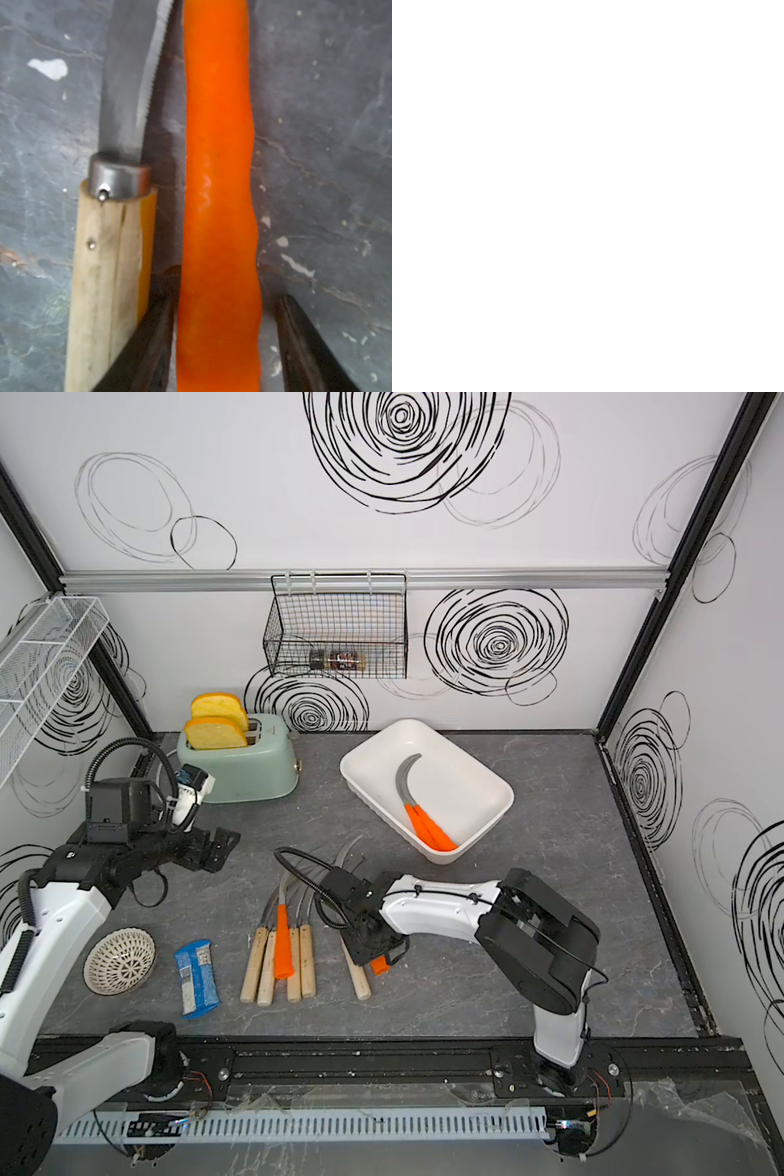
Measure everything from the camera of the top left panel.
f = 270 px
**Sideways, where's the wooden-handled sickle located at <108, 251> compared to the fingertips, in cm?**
Left by 3.2cm.

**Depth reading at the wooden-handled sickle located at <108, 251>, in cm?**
7.0cm.

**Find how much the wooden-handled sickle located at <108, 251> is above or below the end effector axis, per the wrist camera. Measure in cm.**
Up by 3.6cm.

